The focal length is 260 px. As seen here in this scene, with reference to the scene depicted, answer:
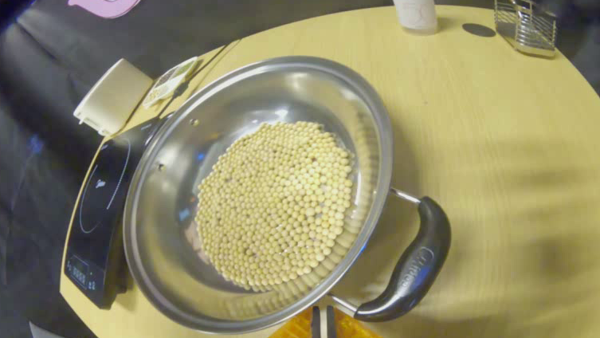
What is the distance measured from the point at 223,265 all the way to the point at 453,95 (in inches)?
12.42

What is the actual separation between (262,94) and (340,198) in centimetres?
15.7

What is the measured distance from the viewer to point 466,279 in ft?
0.466

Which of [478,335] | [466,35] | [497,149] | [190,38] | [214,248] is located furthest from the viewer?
[190,38]

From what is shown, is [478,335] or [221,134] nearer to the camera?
[478,335]

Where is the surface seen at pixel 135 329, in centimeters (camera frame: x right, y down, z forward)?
(-25.5, 25.0, 24.7)

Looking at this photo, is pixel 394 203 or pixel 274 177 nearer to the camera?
pixel 394 203

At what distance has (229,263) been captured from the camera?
0.228m

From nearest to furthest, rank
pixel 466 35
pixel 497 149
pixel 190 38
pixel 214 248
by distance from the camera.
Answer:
pixel 497 149 < pixel 214 248 < pixel 466 35 < pixel 190 38

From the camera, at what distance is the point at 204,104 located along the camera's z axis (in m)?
0.281

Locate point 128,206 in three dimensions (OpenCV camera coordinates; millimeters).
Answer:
(-194, 39, 239)

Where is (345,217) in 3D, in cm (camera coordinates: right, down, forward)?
(3.7, 4.5, 20.4)

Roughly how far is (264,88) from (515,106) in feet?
0.896

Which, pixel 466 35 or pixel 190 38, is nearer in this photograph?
pixel 466 35

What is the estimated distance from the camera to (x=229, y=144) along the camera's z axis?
30.5 cm

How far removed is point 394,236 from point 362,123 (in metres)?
0.104

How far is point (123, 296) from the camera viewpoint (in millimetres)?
287

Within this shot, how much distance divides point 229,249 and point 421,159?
20.9 cm

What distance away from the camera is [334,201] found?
0.217 m

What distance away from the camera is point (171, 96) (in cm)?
51.2

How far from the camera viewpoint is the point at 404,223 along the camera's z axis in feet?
0.612

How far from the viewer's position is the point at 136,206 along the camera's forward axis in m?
0.246

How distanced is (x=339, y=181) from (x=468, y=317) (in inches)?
6.68
